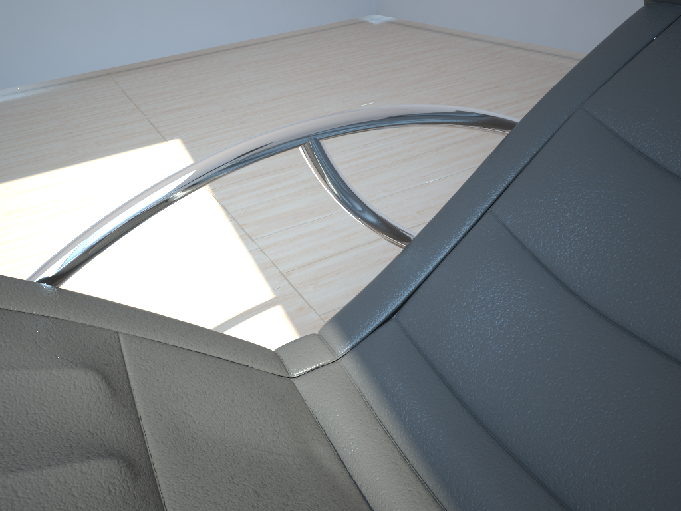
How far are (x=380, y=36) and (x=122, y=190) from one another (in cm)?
280

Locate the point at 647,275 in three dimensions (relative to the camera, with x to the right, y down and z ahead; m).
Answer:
(0.36, 0.02, 0.68)

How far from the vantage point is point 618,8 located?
3058mm

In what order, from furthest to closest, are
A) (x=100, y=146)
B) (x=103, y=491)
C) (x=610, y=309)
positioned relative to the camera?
(x=100, y=146) → (x=610, y=309) → (x=103, y=491)

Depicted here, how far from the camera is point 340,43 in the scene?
446 centimetres

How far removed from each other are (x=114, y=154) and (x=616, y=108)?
248 cm

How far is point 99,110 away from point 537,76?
254 cm

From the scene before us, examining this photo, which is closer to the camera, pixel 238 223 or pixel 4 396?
pixel 4 396

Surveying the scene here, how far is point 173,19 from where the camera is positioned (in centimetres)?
444

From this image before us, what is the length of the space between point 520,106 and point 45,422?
2679mm

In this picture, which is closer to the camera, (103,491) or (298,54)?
(103,491)

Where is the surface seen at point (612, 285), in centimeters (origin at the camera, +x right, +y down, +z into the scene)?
(33, 4, 71)

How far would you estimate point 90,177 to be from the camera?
101 inches

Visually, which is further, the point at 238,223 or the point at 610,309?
the point at 238,223

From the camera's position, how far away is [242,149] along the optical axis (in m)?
0.75

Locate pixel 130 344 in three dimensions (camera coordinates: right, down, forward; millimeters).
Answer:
(-235, 100, 659)

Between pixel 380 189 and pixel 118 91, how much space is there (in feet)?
8.20

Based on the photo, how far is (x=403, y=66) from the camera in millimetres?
3663

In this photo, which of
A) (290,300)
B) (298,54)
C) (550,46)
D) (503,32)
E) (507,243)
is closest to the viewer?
(507,243)

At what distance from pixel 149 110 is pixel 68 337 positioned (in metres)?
3.06

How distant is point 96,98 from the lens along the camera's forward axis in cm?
378

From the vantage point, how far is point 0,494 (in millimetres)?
415

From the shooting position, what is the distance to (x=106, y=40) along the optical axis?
4.29m
